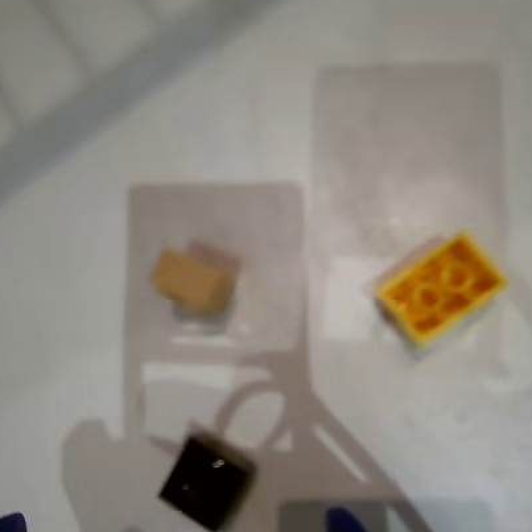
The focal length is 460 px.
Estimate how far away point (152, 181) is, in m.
0.127
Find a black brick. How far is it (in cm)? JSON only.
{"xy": [207, 481], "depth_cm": 10.4}
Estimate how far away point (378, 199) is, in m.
0.117
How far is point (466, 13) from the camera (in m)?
0.122
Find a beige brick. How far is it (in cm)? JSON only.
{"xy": [194, 280], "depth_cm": 10.5}
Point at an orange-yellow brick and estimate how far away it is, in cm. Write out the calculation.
Position in the image: (440, 288)
Opposite edges: (395, 319), (485, 257)
Size in the image = sqrt((485 - 395)^2 + (319 - 257)^2) = 109 px
Real size ≈ 2.4 cm
Depth = focal length * real size / size in the image = 460 * 2.4 / 109 = 10.1 cm
